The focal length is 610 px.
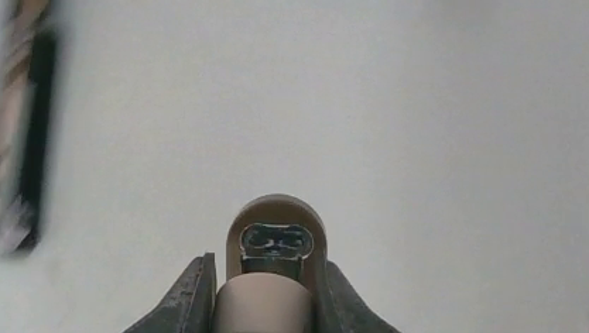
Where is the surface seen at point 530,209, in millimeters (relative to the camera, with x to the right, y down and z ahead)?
(126, 23, 329)

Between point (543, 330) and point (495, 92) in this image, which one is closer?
point (543, 330)

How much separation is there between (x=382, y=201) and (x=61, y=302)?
0.700 feet

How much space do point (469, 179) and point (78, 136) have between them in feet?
0.812

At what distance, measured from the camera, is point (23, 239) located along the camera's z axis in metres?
0.392

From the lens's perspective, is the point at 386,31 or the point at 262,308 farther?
the point at 386,31

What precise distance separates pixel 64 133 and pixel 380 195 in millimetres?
212

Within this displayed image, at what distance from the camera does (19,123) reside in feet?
1.274

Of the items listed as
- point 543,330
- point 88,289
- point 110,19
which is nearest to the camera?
point 543,330

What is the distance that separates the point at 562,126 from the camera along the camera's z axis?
333 millimetres

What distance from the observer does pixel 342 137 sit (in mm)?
359

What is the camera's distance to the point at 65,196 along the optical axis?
393 mm

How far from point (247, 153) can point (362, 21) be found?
10.3 cm

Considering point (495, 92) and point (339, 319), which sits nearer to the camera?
point (339, 319)

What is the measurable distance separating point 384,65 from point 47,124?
0.737ft

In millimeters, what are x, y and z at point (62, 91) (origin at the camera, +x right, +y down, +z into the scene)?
(-156, -51, 406)

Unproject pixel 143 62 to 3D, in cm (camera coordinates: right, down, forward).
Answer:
(-9.8, -6.7, 39.6)

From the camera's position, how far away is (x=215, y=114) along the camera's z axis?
0.379 meters

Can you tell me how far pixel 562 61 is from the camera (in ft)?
1.112

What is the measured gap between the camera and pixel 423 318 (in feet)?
1.090

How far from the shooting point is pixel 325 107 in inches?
14.32

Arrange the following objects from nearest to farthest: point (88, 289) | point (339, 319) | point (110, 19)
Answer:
point (339, 319) → point (88, 289) → point (110, 19)

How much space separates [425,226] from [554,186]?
0.230ft
